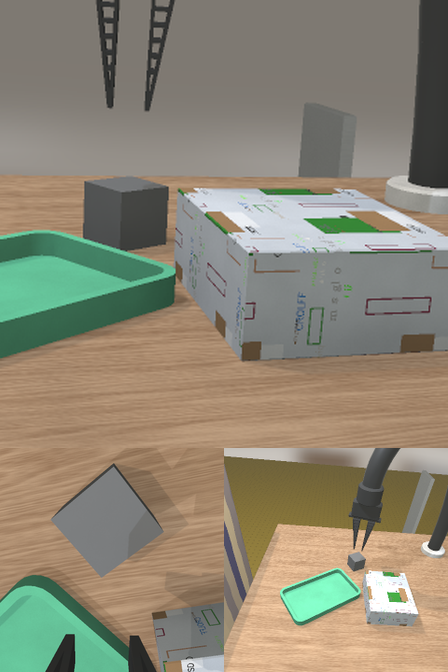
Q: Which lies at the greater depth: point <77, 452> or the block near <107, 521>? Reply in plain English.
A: The farther one is point <77, 452>.
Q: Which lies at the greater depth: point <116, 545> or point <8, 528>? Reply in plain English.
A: The farther one is point <8, 528>.
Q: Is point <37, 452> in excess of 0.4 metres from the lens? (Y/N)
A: N
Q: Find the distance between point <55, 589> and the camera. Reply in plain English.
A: The depth is 0.213 metres.
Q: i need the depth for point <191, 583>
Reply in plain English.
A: Its depth is about 0.221 metres.
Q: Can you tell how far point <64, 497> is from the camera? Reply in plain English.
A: I'd estimate 0.200 metres.
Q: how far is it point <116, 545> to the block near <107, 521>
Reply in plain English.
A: It's about 0.015 metres.
